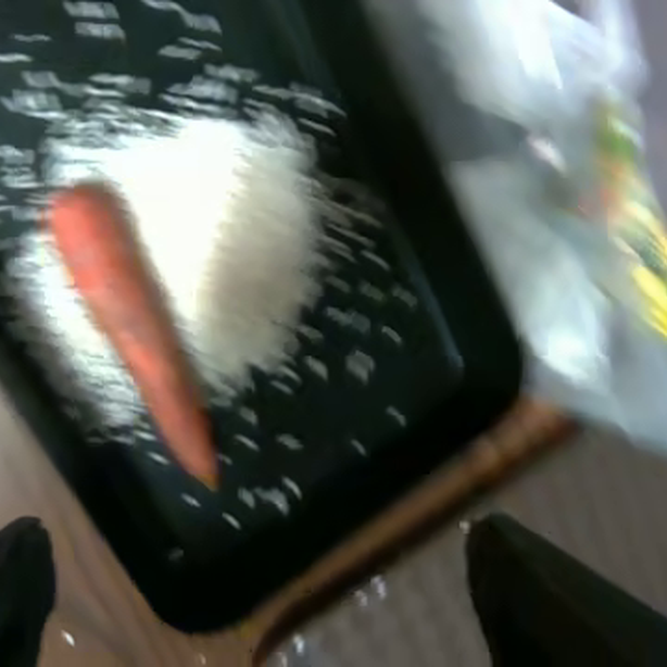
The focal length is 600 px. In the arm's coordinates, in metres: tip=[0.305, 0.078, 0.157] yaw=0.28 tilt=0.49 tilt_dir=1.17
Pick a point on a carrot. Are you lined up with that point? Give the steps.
Carrot: pixel (130, 325)
Going straight down, the gripper lands at: (130, 389)
Error right in the picture ≈ -0.001 m
Error up in the picture ≈ 0.026 m
Picture right, in the arm's axes = (cos(yaw), sin(yaw)) = (cos(0.28), sin(0.28)) = (0.961, 0.276)
Picture up, in the arm's axes = (-sin(yaw), cos(yaw)) = (-0.276, 0.961)
Move = error right * picture right + error up * picture up = -0.001 * (0.961, 0.276) + 0.026 * (-0.276, 0.961) = (-0.008, 0.025) m
New position = tip + move = (0.305, 0.078) + (-0.008, 0.025) = (0.297, 0.103) m
Distance to move = sqrt((-0.008)^2 + 0.025^2) = 0.026 m
Lined up (within 0.02 m)? 0.026 >= 0.02, so no
